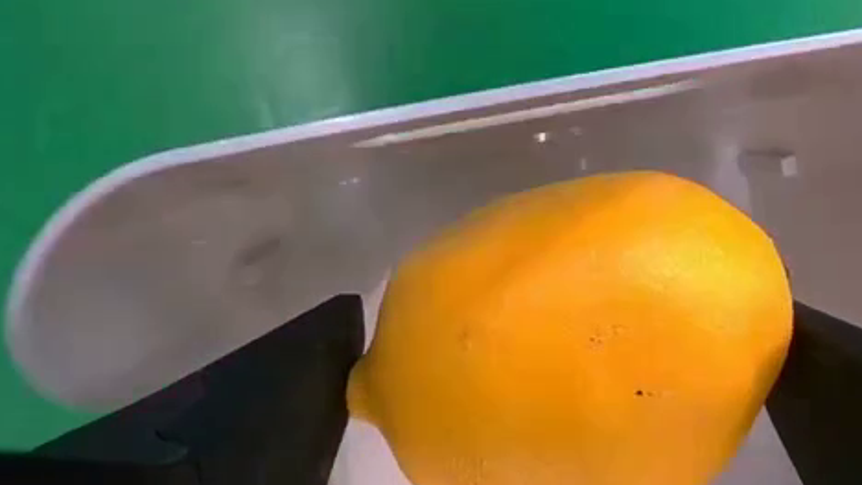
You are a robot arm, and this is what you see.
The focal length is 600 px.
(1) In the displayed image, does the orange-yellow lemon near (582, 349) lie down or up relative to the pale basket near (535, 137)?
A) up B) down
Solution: B
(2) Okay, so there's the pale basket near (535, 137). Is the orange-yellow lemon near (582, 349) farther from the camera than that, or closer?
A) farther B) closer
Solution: B
